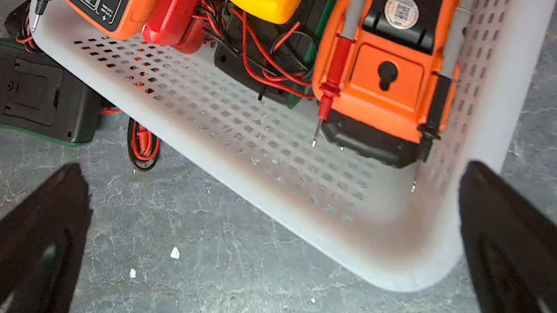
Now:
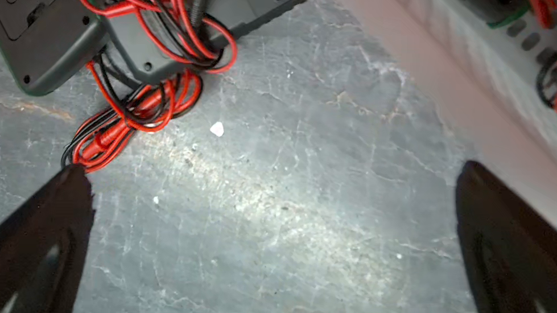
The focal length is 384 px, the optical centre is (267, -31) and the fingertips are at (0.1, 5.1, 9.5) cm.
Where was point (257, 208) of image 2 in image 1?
[215, 305]
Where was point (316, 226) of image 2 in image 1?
[255, 301]
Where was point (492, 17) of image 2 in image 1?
[283, 101]
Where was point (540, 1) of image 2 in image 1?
[294, 85]
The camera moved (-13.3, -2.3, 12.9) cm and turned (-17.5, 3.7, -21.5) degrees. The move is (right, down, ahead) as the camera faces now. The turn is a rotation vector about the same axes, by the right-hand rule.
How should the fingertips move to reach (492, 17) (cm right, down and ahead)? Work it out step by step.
In image 1: (283, 101)
Lens distortion: small
Corrected for the turn = (283, 101) rotated by (17.5, -3.7, 21.5) degrees = (233, -26)
Disparity in x = 233 - 492 = -259 px
Pixels from centre = 233 - 267 = -34 px
Depth = (focal length * move right - pixels from centre * move ahead) / disparity = (384 * (-13.3) - (-34) * 12.9) / (-259) = (-5107.2 - (-438.6)) / (-259) = -4668.6 / (-259) = 18.0 cm
Right of the camera: about 10.6 cm
Down from the camera: about 2.1 cm
Offset = (right, down, depth) - fingertips = (10.6, 2.1, 18.0) - (0.1, 5.1, 9.5) = (10.5, -3.0, 8.5) cm
Between the fingers? no
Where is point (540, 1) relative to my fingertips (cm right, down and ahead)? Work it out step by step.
In image 1: (294, 85)
Lens distortion: small
Corrected for the turn = (294, 85) rotated by (17.5, -3.7, 21.5) degrees = (248, -36)
Disparity in x = 248 - 540 = -292 px
Pixels from centre = 248 - 267 = -19 px
Depth = (focal length * move right - pixels from centre * move ahead) / disparity = (384 * (-13.3) - (-19) * 12.9) / (-292) = (-5107.2 - (-245.1)) / (-292) = -4862.1 / (-292) = 16.7 cm
Right of the camera = (x - centre x) * depth / focal length = (540 - 267) * 16.7 / 384 = 11.9 cm
Down from the camera = (y - centre y) * depth / focal length = (1 - (-31)) * 16.7 / 384 = 1.4 cm
Offset = (right, down, depth) - fingertips = (11.9, 1.4, 16.7) - (0.1, 5.1, 9.5) = (11.8, -3.7, 7.2) cm
Between the fingers? no
